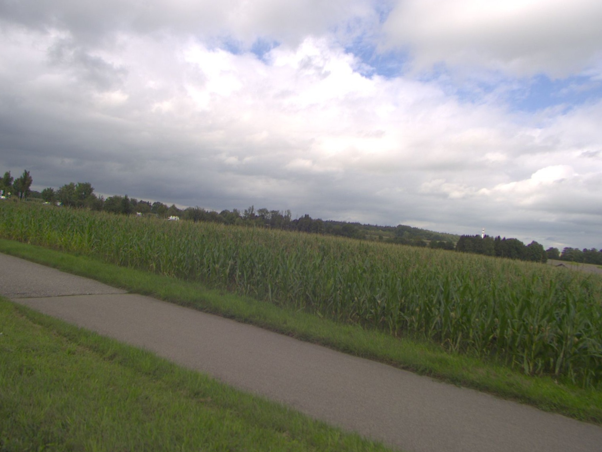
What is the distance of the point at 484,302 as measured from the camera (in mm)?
9110

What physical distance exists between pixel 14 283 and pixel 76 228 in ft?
28.6

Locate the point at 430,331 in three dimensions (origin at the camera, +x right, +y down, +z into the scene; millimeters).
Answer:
(2597, 2060, 8126)

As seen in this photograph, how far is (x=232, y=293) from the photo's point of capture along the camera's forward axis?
10.7 metres

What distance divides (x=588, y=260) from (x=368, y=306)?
409 cm

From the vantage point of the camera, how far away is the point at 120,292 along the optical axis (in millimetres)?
9270

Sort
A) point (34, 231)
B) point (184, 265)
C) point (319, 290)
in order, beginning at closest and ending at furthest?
point (319, 290) < point (184, 265) < point (34, 231)

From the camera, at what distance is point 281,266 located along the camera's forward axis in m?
11.5

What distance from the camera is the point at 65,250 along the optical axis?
1422 centimetres

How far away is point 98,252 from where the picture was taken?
1448 cm

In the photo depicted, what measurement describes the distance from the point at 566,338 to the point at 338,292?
4597 millimetres

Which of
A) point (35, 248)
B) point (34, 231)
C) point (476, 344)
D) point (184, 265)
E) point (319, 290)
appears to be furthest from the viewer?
point (34, 231)

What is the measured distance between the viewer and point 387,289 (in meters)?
10.6

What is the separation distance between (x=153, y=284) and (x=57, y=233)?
7889 mm

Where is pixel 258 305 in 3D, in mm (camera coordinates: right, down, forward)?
(-987, 1759, 9039)

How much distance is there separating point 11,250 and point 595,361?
53.7 feet

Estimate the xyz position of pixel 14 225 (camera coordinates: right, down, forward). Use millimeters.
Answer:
(-12449, -30, 16360)

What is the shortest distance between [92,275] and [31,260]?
3415 millimetres

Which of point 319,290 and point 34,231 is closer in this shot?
point 319,290

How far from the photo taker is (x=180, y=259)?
37.5ft

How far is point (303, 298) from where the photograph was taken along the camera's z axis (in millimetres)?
9541

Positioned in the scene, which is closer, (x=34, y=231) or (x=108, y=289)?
(x=108, y=289)

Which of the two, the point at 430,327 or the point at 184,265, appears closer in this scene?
the point at 430,327
